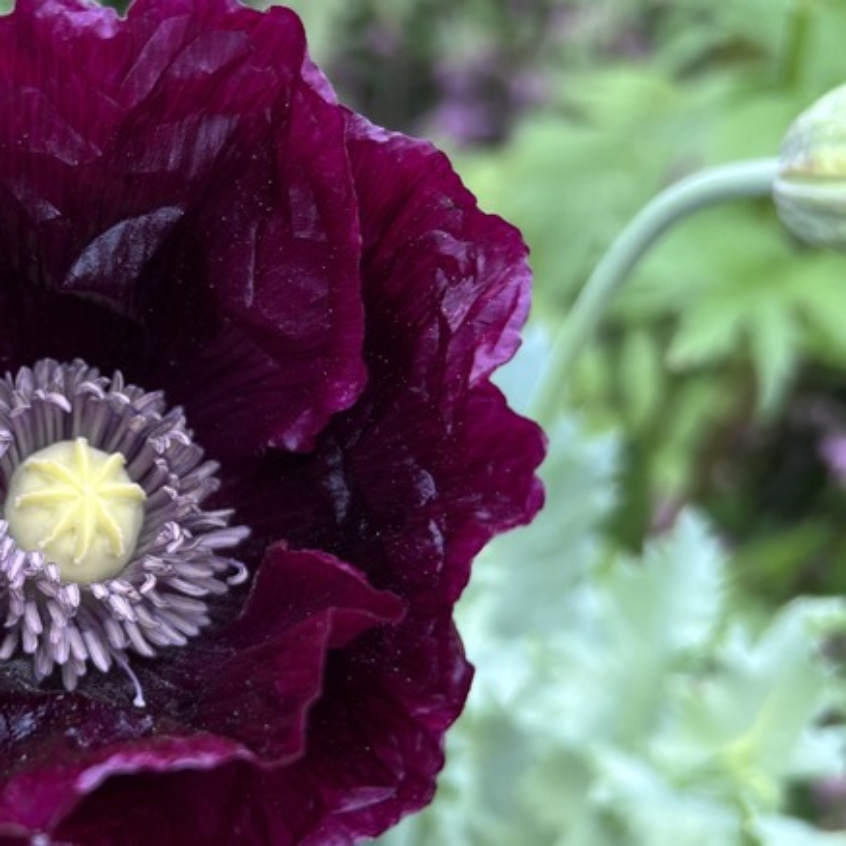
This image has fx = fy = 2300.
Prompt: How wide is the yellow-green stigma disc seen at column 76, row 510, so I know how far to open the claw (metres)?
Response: 0.015 m

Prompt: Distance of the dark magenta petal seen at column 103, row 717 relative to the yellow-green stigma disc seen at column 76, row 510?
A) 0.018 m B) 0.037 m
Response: B

